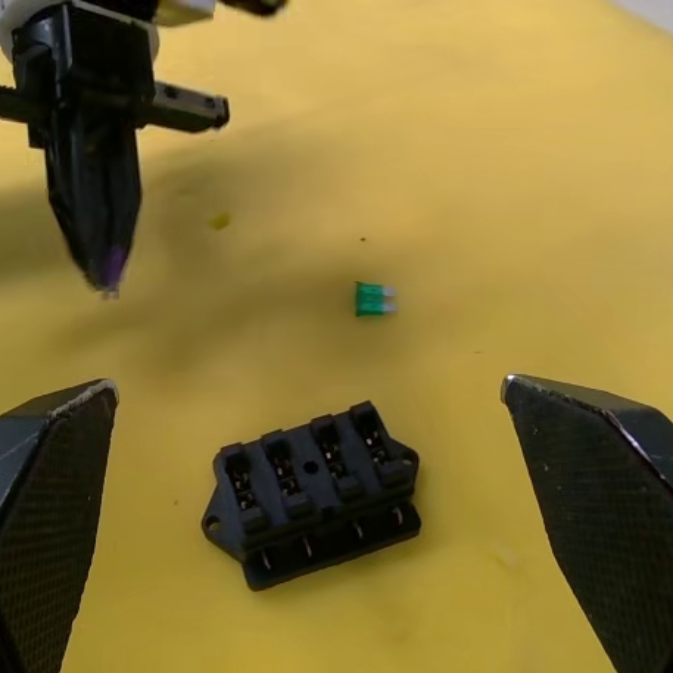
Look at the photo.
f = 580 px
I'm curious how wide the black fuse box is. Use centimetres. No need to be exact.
The physical width of the black fuse box comes out to 5 cm.
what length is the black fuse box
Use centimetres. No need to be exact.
The longest measurement of the black fuse box is around 8 cm.
